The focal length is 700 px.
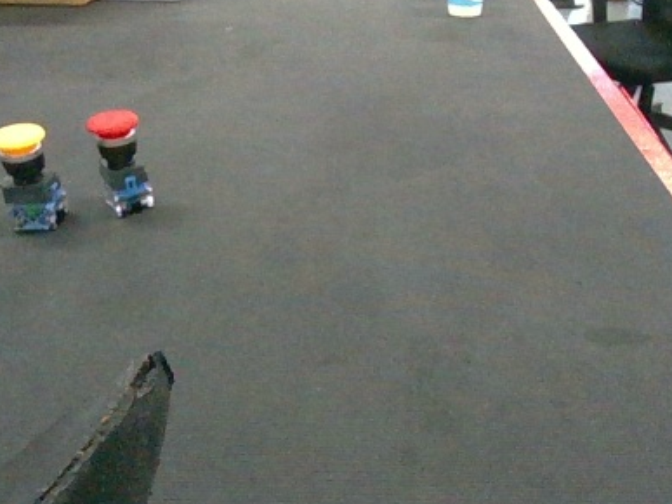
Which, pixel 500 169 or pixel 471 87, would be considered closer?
pixel 500 169

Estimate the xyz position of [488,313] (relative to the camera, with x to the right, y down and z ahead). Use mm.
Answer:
(103, 41, 464)

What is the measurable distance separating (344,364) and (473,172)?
0.288 meters

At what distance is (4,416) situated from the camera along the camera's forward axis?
40.4 centimetres

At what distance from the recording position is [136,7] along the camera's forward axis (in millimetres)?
1152

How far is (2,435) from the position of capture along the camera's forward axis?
15.41 inches

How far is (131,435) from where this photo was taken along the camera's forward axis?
0.088m

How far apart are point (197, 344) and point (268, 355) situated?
47 mm

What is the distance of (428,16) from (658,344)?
78.9 cm

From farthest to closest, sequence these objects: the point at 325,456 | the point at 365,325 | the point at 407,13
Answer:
the point at 407,13
the point at 365,325
the point at 325,456

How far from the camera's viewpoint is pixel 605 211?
1.899 ft

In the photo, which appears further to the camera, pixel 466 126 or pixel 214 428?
pixel 466 126

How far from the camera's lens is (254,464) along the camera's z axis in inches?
14.49

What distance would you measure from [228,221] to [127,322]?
0.445 feet

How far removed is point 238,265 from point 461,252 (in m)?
0.167

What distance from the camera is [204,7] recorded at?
1152 millimetres

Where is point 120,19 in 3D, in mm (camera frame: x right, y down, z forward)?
(-332, -361, 1093)

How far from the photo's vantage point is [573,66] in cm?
89.5

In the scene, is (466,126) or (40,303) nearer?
(40,303)

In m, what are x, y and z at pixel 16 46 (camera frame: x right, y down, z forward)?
(-0.441, -0.286, 0.987)

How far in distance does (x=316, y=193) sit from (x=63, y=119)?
1.081 ft

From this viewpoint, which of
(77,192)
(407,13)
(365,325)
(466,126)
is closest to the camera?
(365,325)

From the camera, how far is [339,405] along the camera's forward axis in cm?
39.9
